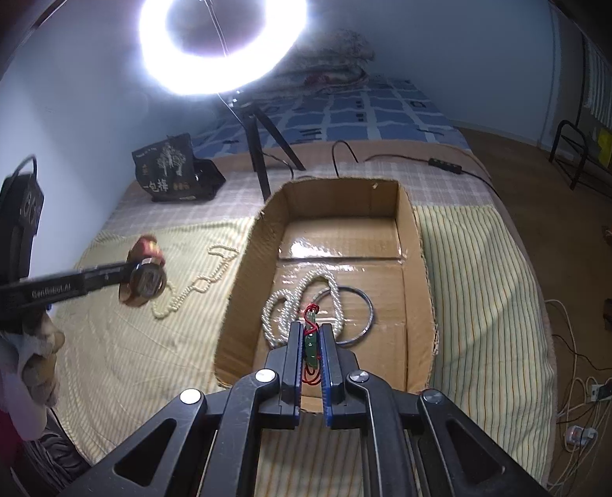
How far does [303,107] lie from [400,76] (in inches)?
33.56

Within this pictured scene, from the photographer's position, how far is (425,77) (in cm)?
109.8

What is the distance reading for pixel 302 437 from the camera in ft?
0.56

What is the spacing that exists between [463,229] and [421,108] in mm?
682

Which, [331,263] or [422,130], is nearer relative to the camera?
[331,263]

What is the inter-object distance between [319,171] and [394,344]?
1.126 feet

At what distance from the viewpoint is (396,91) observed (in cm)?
89.4

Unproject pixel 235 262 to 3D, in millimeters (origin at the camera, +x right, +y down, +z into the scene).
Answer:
(-99, 18, 328)

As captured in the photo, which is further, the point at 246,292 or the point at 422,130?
the point at 422,130

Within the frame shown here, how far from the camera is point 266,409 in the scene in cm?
5.9

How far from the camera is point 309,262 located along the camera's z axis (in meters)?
0.30

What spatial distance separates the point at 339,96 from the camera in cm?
87.7

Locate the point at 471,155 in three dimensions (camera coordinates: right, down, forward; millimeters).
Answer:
(377, -220, 427)

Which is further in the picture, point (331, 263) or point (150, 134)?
point (150, 134)

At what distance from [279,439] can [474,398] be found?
0.20 m

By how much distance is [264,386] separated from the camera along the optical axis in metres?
0.07

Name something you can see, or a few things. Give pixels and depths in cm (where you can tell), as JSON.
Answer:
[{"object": "dark bangle", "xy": [361, 307]}, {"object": "ring light", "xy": [222, 40]}, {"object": "plug strip", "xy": [578, 432]}, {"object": "box", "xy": [242, 291], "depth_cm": 23.1}, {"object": "white bead necklace", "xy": [301, 303]}]

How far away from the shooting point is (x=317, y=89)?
3.027ft
